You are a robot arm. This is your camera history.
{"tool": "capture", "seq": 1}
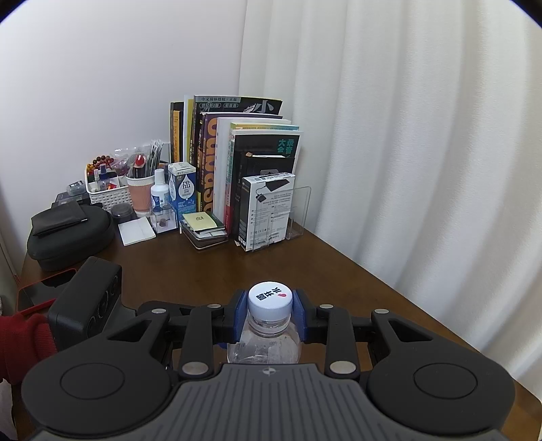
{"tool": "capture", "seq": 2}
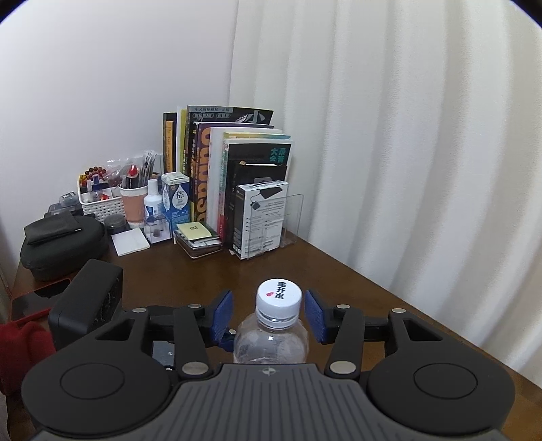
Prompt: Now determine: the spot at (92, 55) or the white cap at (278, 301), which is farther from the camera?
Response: the spot at (92, 55)

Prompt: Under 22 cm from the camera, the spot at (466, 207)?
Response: nope

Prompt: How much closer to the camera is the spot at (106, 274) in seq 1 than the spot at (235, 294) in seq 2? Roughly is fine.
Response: 26 cm

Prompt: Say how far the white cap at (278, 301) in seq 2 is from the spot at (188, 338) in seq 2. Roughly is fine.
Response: 9 cm

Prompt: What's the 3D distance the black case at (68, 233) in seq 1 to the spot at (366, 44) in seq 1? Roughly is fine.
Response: 69 cm

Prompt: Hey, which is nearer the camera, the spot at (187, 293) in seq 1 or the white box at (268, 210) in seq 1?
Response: the spot at (187, 293) in seq 1

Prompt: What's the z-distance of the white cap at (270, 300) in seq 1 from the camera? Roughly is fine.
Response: 13 cm

